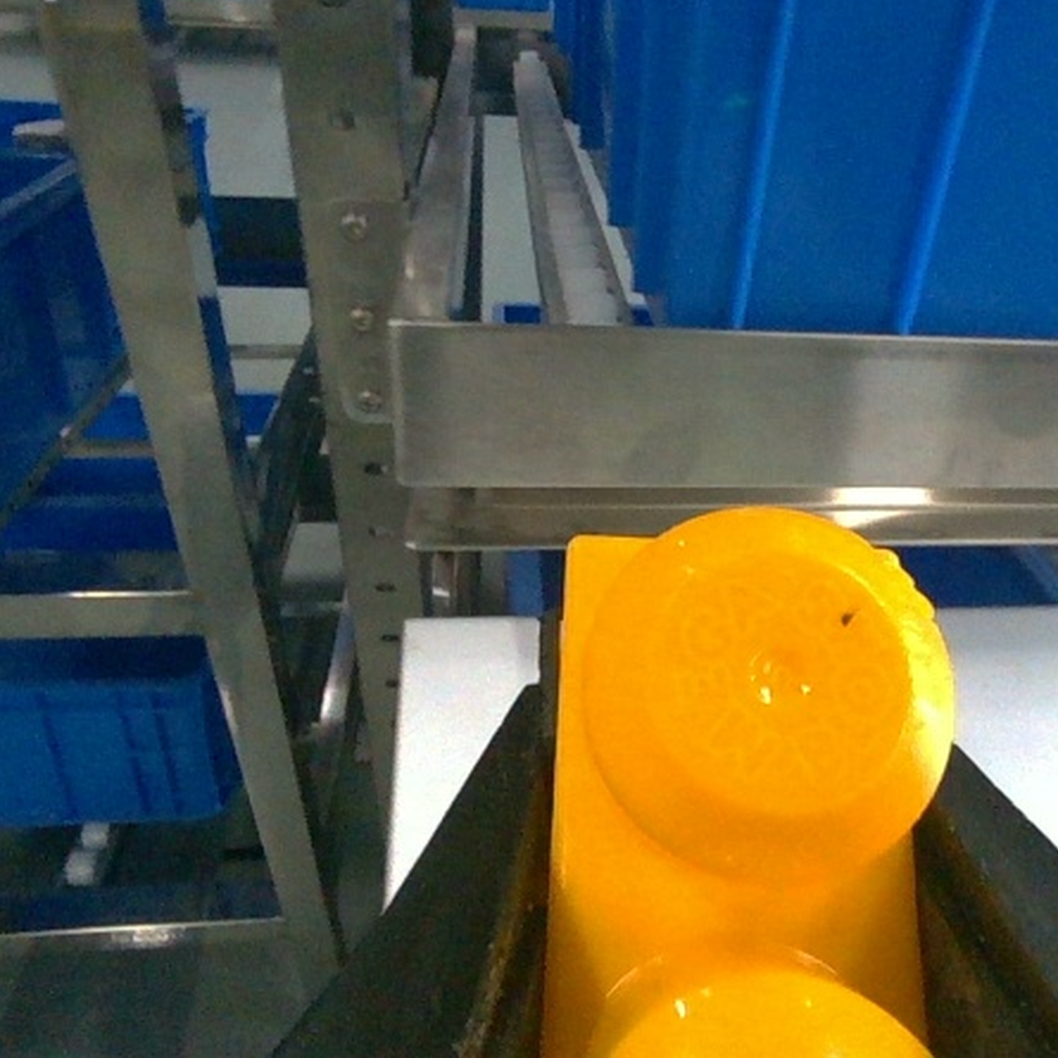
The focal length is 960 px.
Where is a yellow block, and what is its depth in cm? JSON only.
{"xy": [754, 700], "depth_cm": 6.8}
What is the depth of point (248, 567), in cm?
56.4
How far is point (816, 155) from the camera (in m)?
0.341
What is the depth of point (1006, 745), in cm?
45.5
